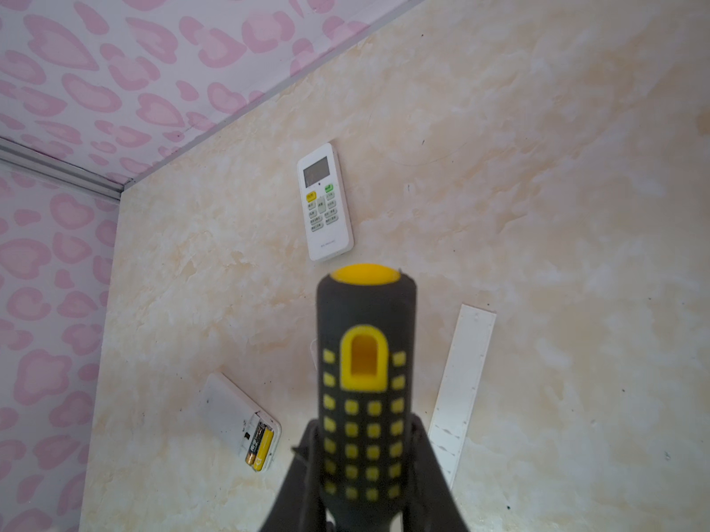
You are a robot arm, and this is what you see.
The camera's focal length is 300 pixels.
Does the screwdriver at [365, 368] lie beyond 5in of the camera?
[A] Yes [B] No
[B] No
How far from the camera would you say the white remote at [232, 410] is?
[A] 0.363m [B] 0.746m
[A] 0.363m
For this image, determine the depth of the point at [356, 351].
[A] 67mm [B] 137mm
[A] 67mm
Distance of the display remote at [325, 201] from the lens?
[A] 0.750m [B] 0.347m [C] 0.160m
[B] 0.347m
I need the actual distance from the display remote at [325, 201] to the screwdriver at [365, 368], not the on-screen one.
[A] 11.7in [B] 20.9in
[A] 11.7in
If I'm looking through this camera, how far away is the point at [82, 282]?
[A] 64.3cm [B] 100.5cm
[A] 64.3cm
